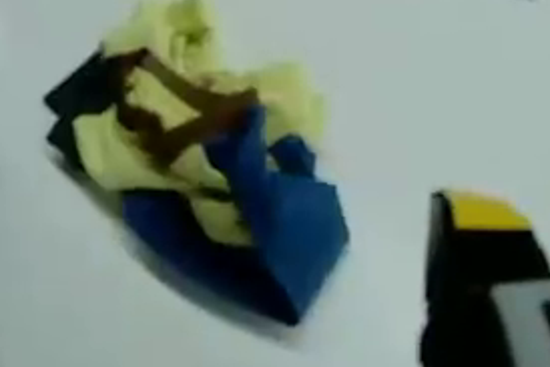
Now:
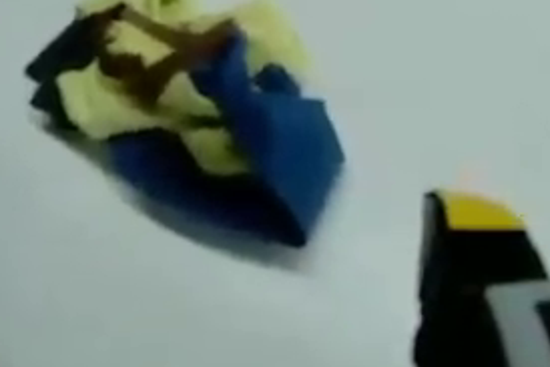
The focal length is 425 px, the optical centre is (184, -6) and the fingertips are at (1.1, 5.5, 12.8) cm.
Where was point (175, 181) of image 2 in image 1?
[182, 245]
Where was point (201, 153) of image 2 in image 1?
[209, 222]
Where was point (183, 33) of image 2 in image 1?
[204, 91]
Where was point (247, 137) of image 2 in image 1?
[255, 214]
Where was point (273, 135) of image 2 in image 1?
[280, 216]
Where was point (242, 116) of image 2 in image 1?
[252, 193]
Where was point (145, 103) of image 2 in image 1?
[159, 164]
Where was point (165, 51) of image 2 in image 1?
[183, 113]
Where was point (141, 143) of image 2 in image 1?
[152, 200]
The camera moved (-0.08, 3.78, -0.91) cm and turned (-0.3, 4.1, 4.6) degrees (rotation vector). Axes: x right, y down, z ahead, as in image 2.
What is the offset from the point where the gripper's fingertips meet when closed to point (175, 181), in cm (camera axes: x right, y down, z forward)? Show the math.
Same point in image 1: (182, 245)
Lens distortion: too large to triangulate
Depth ≈ 22.8 cm
Right of the camera ≈ -0.5 cm
Down from the camera ≈ 10.8 cm
From the fingertips = (right, down, depth) − fingertips = (-0.5, 10.8, 22.8) − (1.1, 5.5, 12.8) = (-1.6, 5.3, 10.0) cm
Would the fingertips close on that exact spot? no
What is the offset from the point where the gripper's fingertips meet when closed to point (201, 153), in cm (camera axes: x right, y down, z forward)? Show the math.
Same point in image 1: (209, 222)
Lens distortion: too large to triangulate
Depth ≈ 22.7 cm
Right of the camera ≈ 0.9 cm
Down from the camera ≈ 8.9 cm
From the fingertips = (right, down, depth) − fingertips = (0.9, 8.9, 22.7) − (1.1, 5.5, 12.8) = (-0.2, 3.4, 9.9) cm
Would the fingertips close on that exact spot? no
